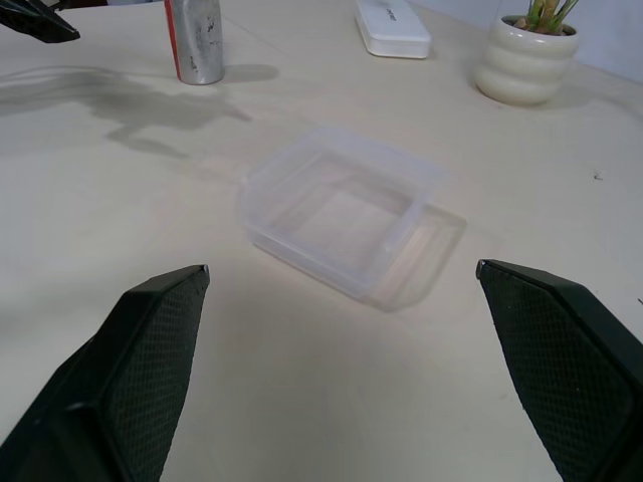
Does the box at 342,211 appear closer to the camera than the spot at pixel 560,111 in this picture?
yes
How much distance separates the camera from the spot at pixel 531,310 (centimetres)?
7.9 cm
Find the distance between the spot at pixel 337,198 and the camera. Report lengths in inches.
12.6 in
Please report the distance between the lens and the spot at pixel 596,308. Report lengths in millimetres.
69 mm
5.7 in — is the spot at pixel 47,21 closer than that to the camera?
no
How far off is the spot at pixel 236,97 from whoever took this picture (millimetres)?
436 mm
